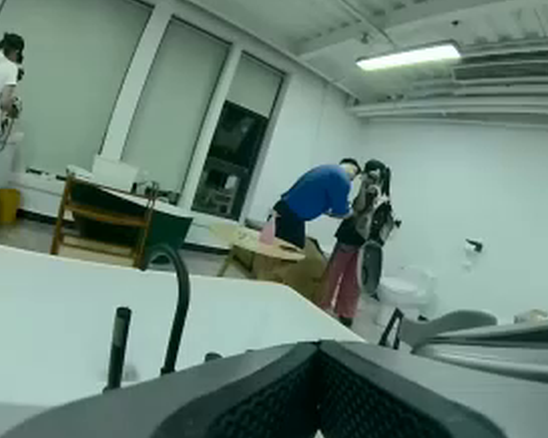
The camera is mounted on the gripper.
Q1. What is the distance between the camera and pixel 488,29?
A1. 1.95 m

Q2. What's the camera depth reading for pixel 65,27?
A2. 2.51 m

Q3. By what amount is pixel 245,21 deeper than pixel 336,306?
A3. 0.46 m

Q4. What is the direct line distance between pixel 261,205 and pixel 119,238?
A4. 1.93 m

Q5. From the camera's point of view, is pixel 488,252 or pixel 261,205 farther away?
A5. pixel 261,205

Q6. depth of pixel 119,238
A6. 2.61 m

Q7. How far is it from pixel 488,29 over to pixel 245,21?
A7. 2.58 m

